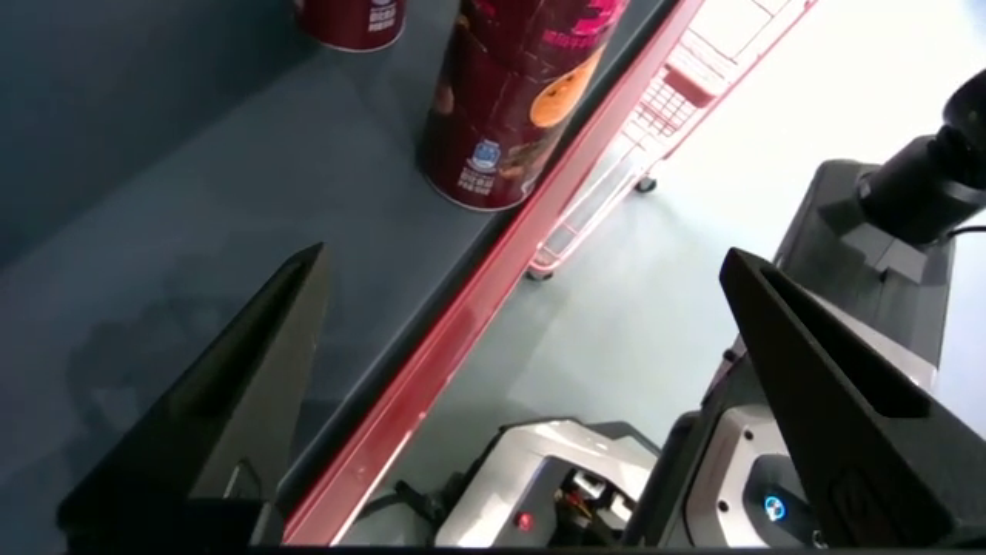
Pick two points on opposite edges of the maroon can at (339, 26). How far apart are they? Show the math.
True span ~ 5.6 cm
Endpoints: (299, 26), (402, 26)
Span in the image = 402 - 299 = 103 px
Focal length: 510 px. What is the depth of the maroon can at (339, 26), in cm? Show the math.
Depth = focal length * true span / span in the image = 510 * 5.6 / 103 = 27.7 cm
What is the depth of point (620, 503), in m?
1.04
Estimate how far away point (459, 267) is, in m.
0.25
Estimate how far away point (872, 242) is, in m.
0.48
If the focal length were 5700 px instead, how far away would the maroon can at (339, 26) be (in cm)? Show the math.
Depth = focal length * true span / span in the image = 5700 * 5.6 / 103 = 309.9 cm
